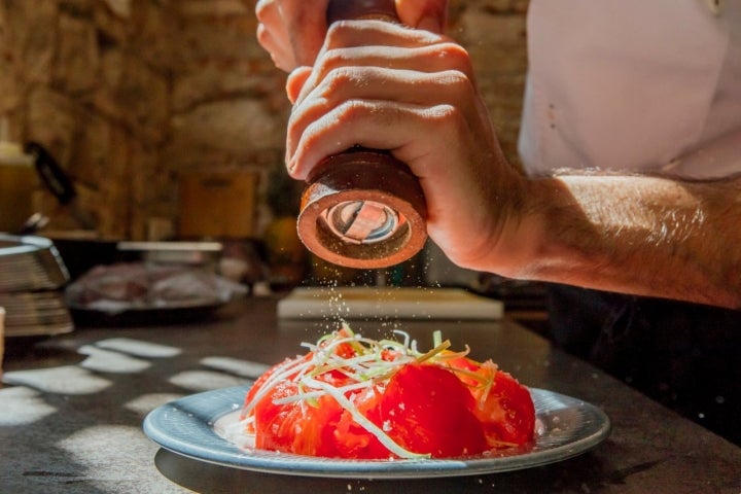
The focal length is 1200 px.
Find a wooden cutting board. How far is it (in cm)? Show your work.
Position in the image: (387, 304)
Endpoints: (278, 302), (502, 306)
Size in the image = sqrt((502 - 278)**2 + (306 - 302)**2) = 224 px
Real size ~ 26.1 cm
Depth = focal length * real size / size in the image = 1200 * 26.1 / 224 = 139.8 cm
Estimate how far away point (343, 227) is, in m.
0.644
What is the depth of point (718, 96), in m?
0.995
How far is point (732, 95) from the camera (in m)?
0.990
